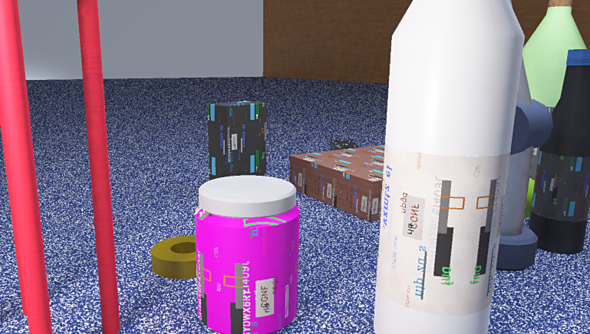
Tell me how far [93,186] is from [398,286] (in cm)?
23.6

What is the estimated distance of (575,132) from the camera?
0.530 meters

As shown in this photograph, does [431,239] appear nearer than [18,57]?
No

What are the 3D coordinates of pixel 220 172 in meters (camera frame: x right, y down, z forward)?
(-0.110, 0.008, 0.696)

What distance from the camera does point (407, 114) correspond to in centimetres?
32.6

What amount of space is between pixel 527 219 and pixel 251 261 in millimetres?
485

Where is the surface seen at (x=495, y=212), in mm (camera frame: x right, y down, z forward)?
(139, 31, 332)

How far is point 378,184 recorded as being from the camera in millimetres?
645

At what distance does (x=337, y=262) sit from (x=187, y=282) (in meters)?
0.162

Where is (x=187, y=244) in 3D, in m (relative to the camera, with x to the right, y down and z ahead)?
(-0.118, 0.085, 0.517)

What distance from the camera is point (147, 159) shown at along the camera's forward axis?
3.360 ft

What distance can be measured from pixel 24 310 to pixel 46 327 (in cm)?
11.5

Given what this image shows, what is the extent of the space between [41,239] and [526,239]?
0.455m

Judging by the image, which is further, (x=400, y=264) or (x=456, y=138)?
(x=400, y=264)

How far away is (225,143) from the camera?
0.680m

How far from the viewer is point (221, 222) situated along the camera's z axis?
1.152 feet

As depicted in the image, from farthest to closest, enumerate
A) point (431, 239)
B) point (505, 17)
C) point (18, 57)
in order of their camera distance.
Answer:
point (431, 239) > point (505, 17) > point (18, 57)

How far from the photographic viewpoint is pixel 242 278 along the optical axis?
1.166 ft

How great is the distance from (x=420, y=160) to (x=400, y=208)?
0.039 m

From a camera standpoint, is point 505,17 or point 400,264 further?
point 400,264

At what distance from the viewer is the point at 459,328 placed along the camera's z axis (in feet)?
1.121

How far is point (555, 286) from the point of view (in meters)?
0.476

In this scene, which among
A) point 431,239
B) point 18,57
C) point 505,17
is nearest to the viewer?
point 18,57
